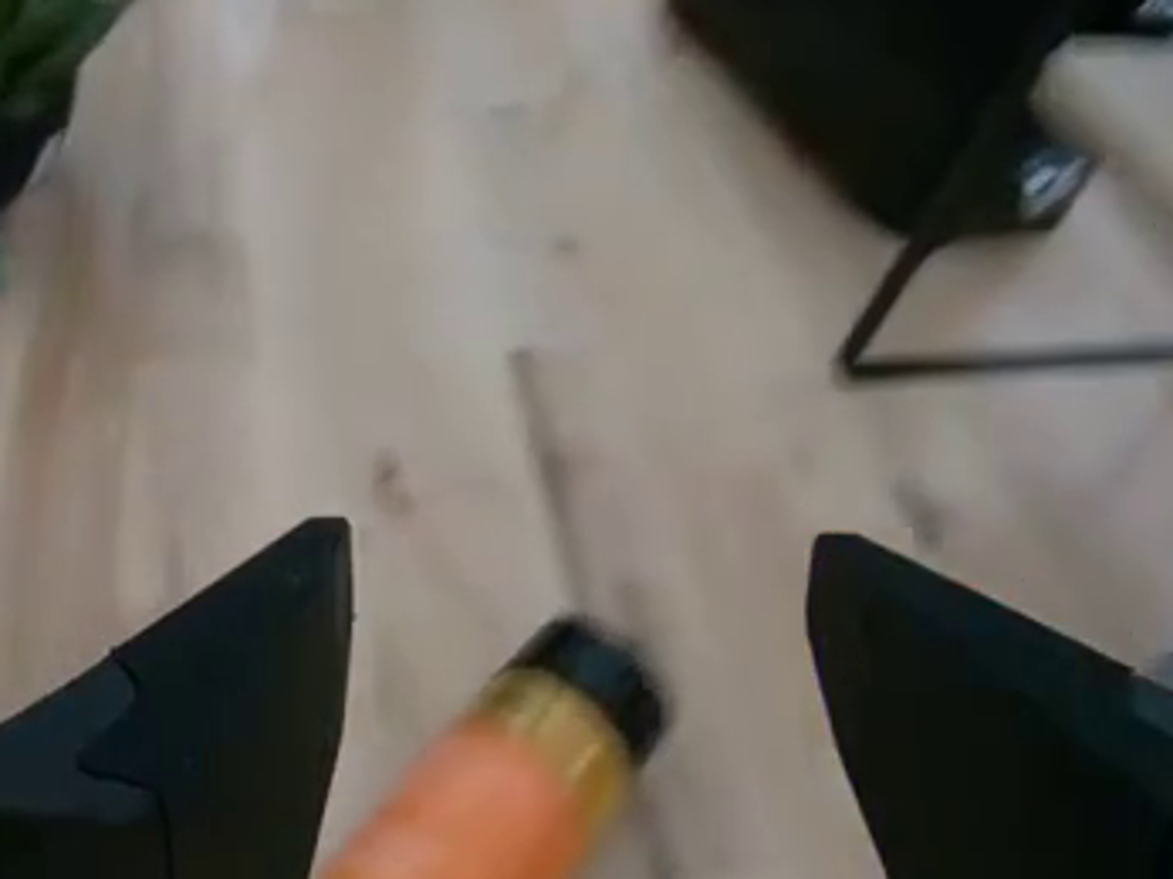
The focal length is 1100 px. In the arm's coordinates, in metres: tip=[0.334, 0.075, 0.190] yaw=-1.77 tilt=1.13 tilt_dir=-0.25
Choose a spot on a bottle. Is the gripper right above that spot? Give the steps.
Bottle: at (454, 826)
Where the gripper would land: below the image
Offset right in the image ≈ 0.000 m
Offset up in the image ≈ 0.036 m
Image right, in the arm's axes = (cos(yaw), sin(yaw)) = (cos(-1.77), sin(-1.77)) = (-0.198, -0.980)
Image up, in the arm's axes = (-sin(yaw), cos(yaw)) = (0.980, -0.198)
Move = offset right × image right + offset up × image up = 0.000 × (-0.198, -0.980) + 0.036 × (0.980, -0.198) = (0.035, -0.007) m
Target = tip + move = (0.334, 0.075) + (0.035, -0.007) = (0.369, 0.068) m
Distance to move = √(0.035² + (-0.007)²) = 0.036 m
Lined up (within 0.02 m)? 0.036 ≥ 0.02, so no
